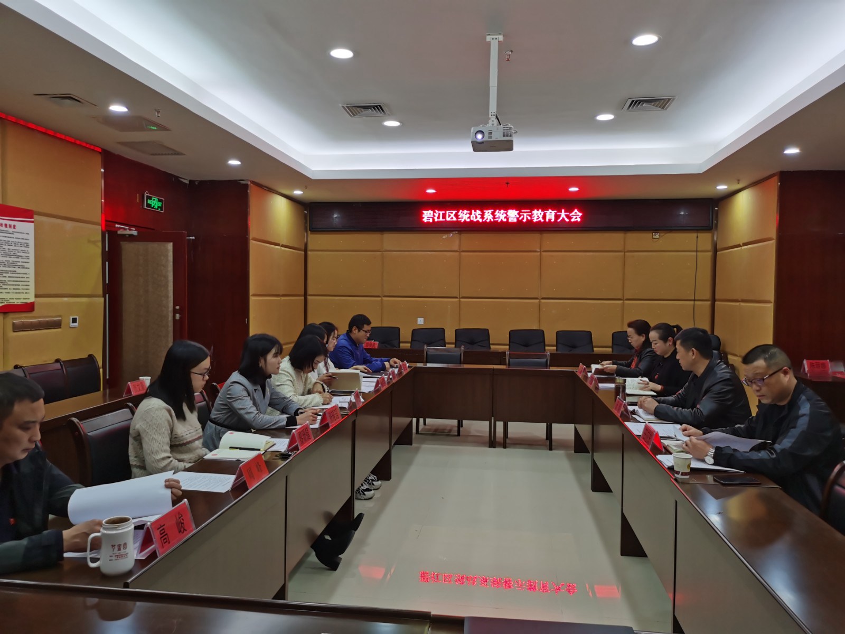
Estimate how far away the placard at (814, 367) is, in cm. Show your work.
Opposite edges: (802, 368), (830, 369)
True size: about 24.8 cm
Apparent size = sqrt((830 - 802)^2 + (369 - 368)^2) = 28 px
Focal length: about 660 px
Distance from the camera = focal length * true size / apparent size = 660 * 24.8 / 28 = 584.6 cm
